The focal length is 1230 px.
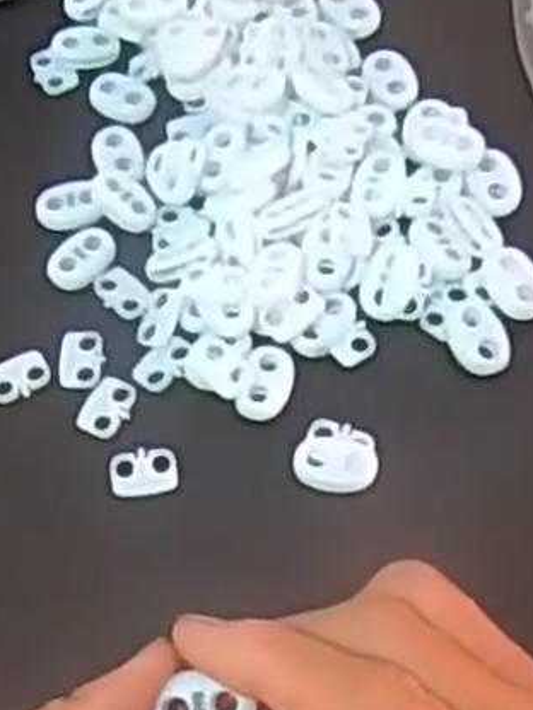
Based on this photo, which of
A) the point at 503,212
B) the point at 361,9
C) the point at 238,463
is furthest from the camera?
the point at 361,9

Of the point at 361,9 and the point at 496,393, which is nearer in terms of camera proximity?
the point at 496,393

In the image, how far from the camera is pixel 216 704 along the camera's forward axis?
24.6cm

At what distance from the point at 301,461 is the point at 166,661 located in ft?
0.33

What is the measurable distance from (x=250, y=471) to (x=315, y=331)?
0.05m

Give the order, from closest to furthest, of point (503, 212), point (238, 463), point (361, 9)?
point (238, 463), point (503, 212), point (361, 9)

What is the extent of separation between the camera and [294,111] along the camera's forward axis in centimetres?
38.7

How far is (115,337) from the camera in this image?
360mm

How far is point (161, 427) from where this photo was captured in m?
0.35

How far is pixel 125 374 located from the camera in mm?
355

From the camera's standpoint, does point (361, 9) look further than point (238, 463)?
Yes

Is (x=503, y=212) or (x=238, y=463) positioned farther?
(x=503, y=212)

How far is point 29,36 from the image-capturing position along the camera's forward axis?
0.42 metres

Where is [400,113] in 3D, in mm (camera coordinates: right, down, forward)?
(40, -73, 392)

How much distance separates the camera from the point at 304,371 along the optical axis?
0.35m

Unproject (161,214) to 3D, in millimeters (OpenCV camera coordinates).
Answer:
(-32, -43, 379)

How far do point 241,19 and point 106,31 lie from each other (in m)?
0.05

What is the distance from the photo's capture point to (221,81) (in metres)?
0.39

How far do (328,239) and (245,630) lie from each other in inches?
6.07

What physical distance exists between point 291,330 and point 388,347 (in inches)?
1.10

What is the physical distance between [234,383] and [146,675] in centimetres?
11.9

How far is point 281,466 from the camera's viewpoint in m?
0.34

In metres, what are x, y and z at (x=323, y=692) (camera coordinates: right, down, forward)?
(0.011, 0.062, 0.225)
